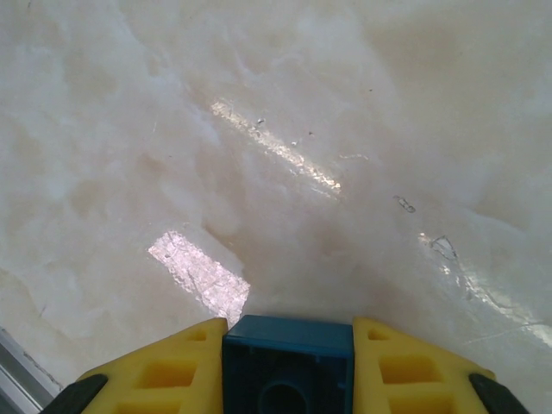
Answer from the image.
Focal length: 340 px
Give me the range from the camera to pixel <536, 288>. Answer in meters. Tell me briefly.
The depth of pixel <536, 288> is 0.089 m.
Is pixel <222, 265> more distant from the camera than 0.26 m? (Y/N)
N
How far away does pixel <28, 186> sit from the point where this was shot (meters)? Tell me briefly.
From the lens, pixel <28, 186> is about 0.130 m away.
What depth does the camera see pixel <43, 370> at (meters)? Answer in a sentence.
The distance from the camera to pixel <43, 370> comes out to 0.127 m.
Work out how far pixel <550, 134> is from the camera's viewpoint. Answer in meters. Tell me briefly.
Pixel <550, 134> is at a depth of 0.089 m.
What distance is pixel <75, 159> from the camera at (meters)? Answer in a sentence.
Relative to the camera, pixel <75, 159> sits at a depth of 0.125 m.
